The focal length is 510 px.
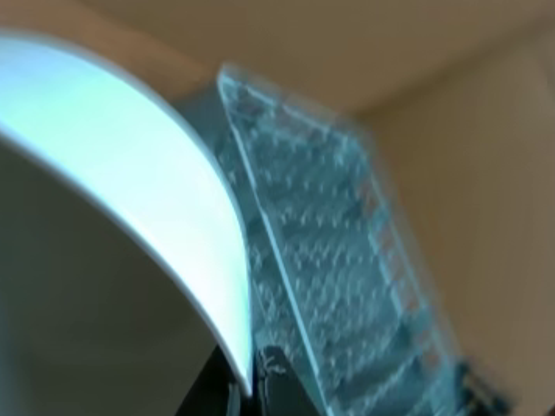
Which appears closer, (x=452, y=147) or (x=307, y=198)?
(x=307, y=198)

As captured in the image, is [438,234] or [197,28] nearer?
[197,28]

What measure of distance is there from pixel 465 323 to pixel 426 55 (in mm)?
556

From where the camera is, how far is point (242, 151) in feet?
1.719

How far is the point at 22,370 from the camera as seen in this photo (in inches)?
5.31

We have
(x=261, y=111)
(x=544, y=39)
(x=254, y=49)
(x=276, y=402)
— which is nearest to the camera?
(x=276, y=402)

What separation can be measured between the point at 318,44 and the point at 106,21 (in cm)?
35.6

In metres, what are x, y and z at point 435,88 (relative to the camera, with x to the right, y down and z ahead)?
(0.344, -0.263, 1.113)

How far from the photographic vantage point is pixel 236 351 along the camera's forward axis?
77 mm

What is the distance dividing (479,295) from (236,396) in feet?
3.623

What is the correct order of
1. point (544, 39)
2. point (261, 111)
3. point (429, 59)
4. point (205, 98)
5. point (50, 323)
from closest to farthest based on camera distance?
1. point (50, 323)
2. point (205, 98)
3. point (261, 111)
4. point (429, 59)
5. point (544, 39)

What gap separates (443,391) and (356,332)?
0.164m

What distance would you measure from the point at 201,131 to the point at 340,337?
338 millimetres

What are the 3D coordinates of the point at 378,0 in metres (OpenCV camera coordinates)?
(0.148, -0.306, 0.742)

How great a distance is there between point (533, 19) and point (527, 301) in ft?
1.788

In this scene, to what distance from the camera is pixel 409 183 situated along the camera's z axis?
1.162 m

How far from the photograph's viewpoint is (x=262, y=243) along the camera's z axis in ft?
1.671

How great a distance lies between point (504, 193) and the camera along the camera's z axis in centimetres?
107.0

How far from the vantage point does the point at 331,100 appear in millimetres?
1003

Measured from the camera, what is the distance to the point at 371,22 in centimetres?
79.1

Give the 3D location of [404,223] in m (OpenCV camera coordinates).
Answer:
(0.285, 0.034, 1.162)

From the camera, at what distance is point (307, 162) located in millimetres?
808

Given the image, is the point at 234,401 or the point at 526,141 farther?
the point at 526,141
